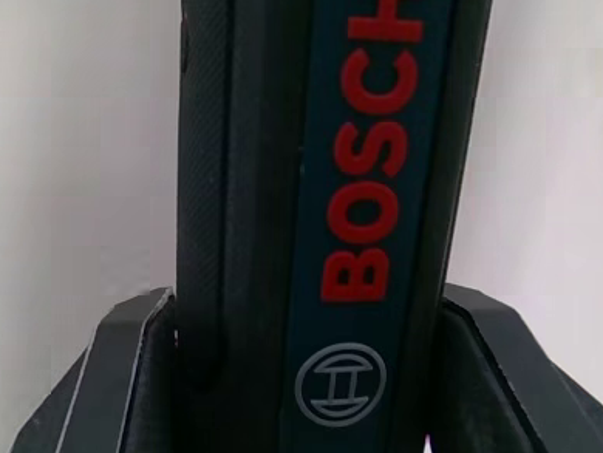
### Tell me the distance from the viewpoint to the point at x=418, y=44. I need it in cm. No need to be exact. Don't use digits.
six centimetres

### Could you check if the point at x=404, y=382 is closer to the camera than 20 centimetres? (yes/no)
yes

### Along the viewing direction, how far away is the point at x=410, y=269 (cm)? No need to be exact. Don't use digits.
seven centimetres

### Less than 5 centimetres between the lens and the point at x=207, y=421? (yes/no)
no

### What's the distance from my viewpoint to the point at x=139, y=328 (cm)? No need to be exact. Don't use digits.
seven centimetres

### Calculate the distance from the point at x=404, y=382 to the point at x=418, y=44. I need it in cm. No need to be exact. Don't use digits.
four centimetres

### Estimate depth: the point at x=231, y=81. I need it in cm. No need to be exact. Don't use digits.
seven centimetres

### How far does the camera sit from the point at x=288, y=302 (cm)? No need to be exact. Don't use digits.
seven centimetres

